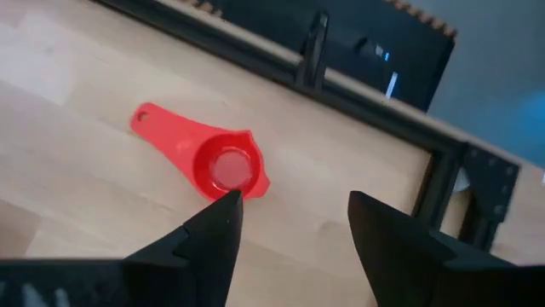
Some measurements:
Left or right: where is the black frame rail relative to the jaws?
Right
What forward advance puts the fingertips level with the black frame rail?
About 5.0 inches
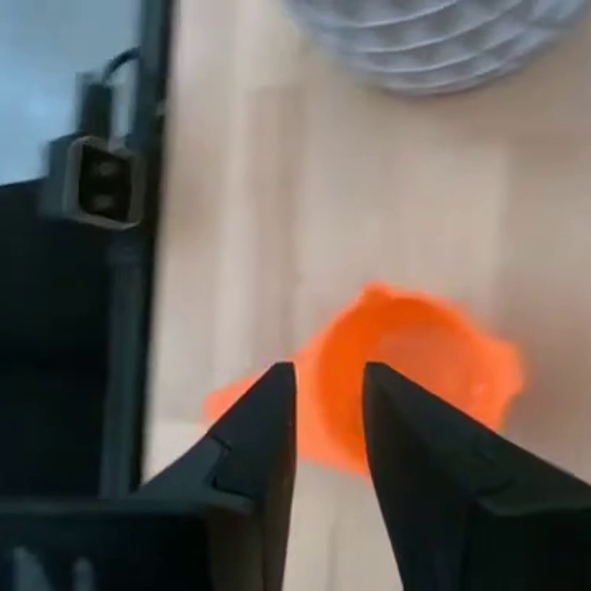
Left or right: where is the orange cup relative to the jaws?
Right
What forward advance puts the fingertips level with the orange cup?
About 4.2 inches
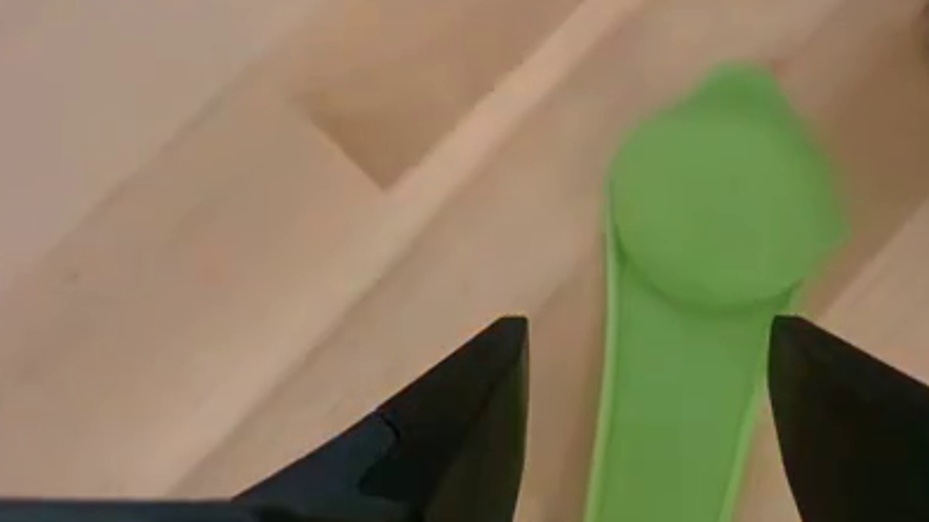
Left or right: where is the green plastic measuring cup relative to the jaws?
Right
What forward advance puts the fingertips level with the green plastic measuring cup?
About 2.4 inches
